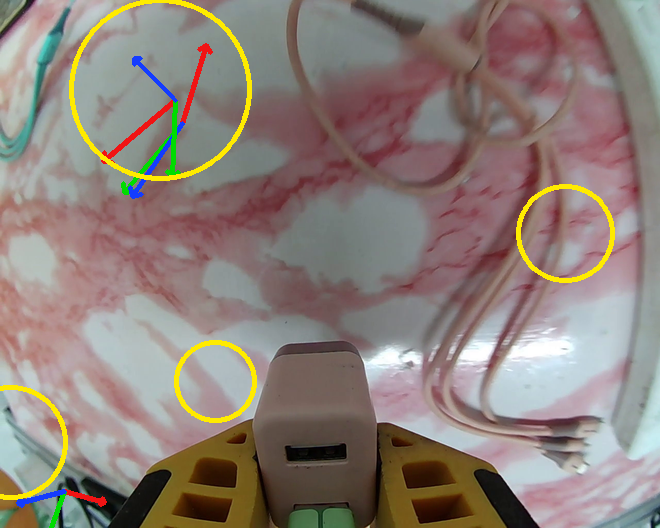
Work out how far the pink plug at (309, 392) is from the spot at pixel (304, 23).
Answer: ~13.2cm.
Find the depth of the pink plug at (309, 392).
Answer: ~7.1cm.
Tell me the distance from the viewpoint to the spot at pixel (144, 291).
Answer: ~15.7cm.
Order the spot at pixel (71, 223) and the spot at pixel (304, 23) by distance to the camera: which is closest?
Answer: The spot at pixel (304, 23).
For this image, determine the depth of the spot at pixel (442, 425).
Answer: ~13.7cm.
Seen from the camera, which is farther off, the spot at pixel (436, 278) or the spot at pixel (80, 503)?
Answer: The spot at pixel (80, 503).
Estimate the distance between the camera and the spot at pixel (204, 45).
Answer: ~12.5cm.
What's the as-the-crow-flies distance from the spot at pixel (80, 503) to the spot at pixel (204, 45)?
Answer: ~41.0cm.
